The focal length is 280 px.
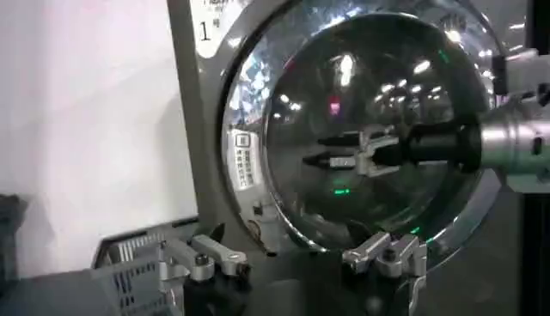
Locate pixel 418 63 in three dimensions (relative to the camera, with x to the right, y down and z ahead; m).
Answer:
(0.268, -0.173, 0.517)

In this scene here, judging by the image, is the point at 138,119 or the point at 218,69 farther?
the point at 138,119

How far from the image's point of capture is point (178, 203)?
129.1 cm

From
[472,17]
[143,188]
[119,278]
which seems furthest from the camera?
[143,188]

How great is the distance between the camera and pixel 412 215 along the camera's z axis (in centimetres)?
54.0

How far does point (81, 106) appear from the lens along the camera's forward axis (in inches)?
48.10

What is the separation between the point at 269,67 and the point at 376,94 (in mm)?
205

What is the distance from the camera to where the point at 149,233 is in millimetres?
1148

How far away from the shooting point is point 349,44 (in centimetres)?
50.7

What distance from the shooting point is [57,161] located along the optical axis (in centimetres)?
125.4

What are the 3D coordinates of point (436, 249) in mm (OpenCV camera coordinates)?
(298, 166, 513)

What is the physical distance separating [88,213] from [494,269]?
4.895 ft

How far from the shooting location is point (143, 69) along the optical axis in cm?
120.7

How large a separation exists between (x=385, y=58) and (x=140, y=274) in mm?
982

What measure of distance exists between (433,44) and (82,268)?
161.6 centimetres

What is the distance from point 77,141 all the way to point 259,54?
1.13 metres

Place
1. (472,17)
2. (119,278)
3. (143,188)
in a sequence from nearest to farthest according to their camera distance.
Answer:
(472,17), (119,278), (143,188)

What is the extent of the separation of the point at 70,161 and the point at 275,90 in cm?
118.7

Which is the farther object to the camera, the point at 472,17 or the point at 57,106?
the point at 57,106

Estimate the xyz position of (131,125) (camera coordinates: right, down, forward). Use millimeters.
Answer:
(-623, -143, 1239)

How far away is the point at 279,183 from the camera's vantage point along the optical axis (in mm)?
529

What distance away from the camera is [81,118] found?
1.23 meters

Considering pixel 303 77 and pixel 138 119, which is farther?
pixel 138 119
